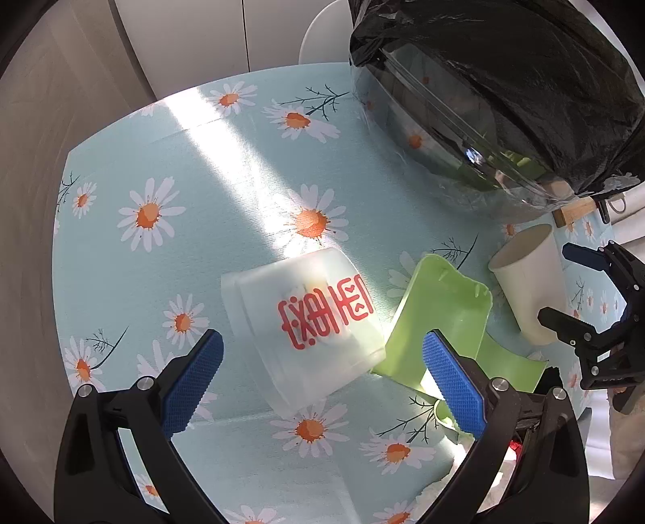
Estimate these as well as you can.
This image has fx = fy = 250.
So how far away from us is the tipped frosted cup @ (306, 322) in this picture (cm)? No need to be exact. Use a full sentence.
Seen from the camera, the tipped frosted cup @ (306, 322) lies at a depth of 9 centimetres.
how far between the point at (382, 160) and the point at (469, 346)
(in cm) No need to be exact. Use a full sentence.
Taking depth into account, the point at (382, 160) and the point at (469, 346) are 16 centimetres apart.
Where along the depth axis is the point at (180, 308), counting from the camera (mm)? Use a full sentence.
In camera coordinates, the point at (180, 308) has a depth of 152 millimetres.
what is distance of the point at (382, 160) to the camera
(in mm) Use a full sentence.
The depth of the point at (382, 160) is 193 millimetres.
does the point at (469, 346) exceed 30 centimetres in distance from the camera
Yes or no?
no
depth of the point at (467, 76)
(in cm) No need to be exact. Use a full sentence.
The distance between the lens and the point at (467, 76) is 7 centimetres.
